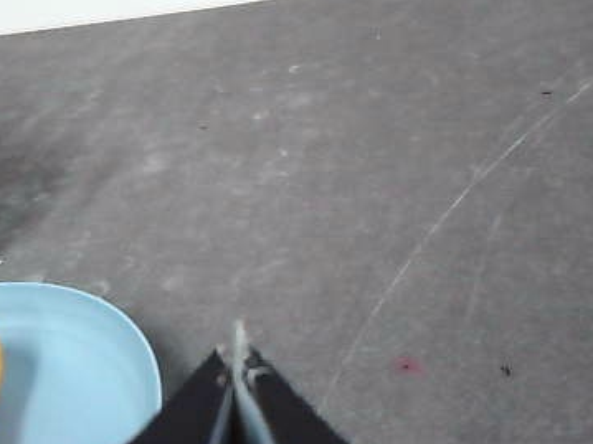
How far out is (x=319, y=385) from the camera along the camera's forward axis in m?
0.301

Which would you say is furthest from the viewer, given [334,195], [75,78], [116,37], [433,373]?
[116,37]

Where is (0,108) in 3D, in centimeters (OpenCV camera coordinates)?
(-25.2, -9.8, 61.9)

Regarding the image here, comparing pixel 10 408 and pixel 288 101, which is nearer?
pixel 10 408

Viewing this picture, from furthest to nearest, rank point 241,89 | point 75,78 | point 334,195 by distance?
point 75,78, point 241,89, point 334,195

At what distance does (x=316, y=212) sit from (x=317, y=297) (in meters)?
0.076

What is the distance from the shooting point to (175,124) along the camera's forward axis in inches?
21.18

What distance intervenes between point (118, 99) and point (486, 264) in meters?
0.357

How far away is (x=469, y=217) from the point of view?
38.7 cm

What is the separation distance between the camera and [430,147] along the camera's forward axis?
0.454 meters

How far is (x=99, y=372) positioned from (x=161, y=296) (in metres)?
0.063

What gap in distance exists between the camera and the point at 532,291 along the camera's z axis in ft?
1.094

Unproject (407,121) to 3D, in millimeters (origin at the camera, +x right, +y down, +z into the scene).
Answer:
(71, -65, 489)

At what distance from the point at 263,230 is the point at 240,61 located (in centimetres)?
26.7

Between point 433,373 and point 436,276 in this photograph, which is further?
point 436,276

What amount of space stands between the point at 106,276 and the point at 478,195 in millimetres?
201

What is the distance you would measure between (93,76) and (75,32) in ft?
0.516

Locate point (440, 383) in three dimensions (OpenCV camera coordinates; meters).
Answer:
(0.055, 0.063, 0.294)

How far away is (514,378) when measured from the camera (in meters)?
0.292

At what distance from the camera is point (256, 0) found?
0.765 meters

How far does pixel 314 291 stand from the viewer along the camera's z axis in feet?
1.156

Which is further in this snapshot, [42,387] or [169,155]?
[169,155]

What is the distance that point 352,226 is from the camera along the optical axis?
0.394 metres
